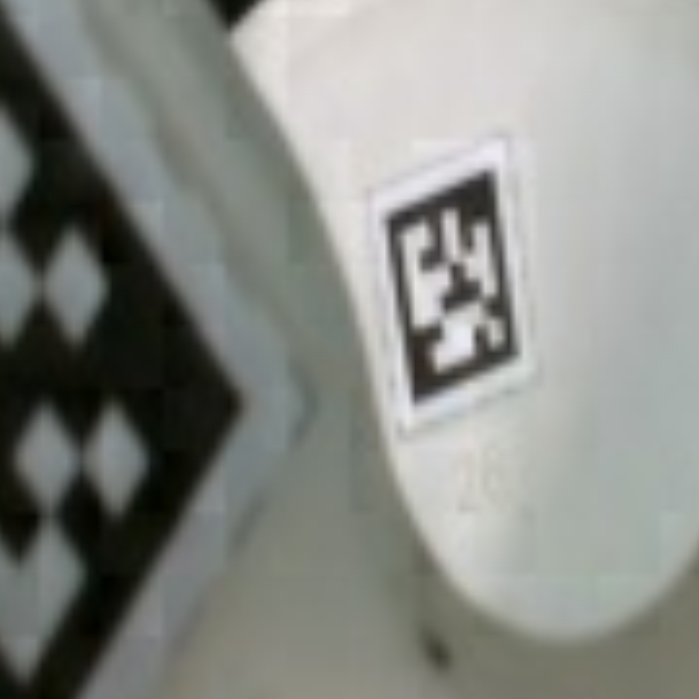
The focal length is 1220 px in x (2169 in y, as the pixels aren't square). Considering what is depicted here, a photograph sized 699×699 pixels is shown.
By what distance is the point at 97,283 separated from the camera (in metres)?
0.065

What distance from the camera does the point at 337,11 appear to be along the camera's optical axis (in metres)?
0.201

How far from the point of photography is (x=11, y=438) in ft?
0.219

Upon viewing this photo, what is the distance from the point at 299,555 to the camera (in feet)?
0.222

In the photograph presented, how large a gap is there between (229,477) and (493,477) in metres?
0.157

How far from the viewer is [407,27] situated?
0.211m

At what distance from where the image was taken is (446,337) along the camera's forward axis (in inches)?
8.57

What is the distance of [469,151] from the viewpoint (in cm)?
21.3

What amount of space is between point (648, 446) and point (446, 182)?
0.046 meters

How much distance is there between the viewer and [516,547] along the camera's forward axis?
22.2 cm

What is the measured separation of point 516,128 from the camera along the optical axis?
213mm

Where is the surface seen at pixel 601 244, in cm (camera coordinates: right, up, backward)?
(4.5, 1.1, -21.5)

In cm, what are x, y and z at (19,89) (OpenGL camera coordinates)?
(-1.6, 0.7, -6.4)

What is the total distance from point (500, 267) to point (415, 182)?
0.017m

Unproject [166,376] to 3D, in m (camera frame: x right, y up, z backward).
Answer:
(-0.009, -0.001, -0.066)

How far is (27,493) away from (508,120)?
0.506ft

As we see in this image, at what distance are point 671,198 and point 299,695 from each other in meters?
0.158
